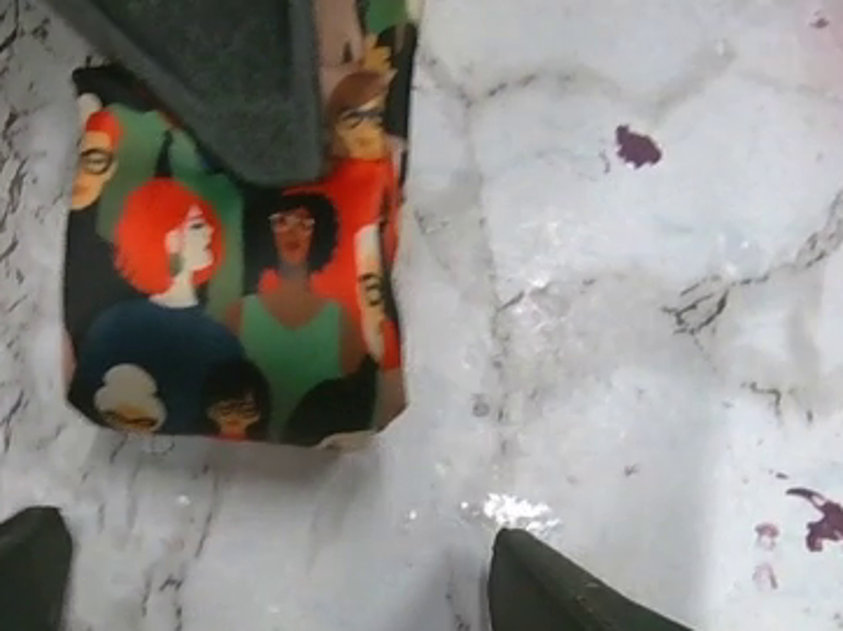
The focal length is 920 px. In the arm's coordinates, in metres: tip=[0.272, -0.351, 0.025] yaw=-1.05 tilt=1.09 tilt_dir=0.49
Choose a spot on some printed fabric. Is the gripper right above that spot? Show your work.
Printed fabric: at (231, 310)
Spot straight below the gripper: (262, 558)
Offset right in the picture: about -0.005 m
Offset up in the picture: about 0.033 m
Picture right, in the arm's axes = (cos(yaw), sin(yaw)) = (cos(-1.05), sin(-1.05)) = (0.498, -0.867)
Picture up, in the arm's axes = (-sin(yaw), cos(yaw)) = (0.867, 0.498)
Move = offset right * picture right + offset up * picture up = -0.005 * (0.498, -0.867) + 0.033 * (0.867, 0.498) = (0.026, 0.021) m
Target = tip + move = (0.272, -0.351) + (0.026, 0.021) = (0.298, -0.330) m
Distance to move = sqrt(0.026^2 + 0.021^2) = 0.033 m
Lined up (within 0.02 m)? 0.033 >= 0.02, so no
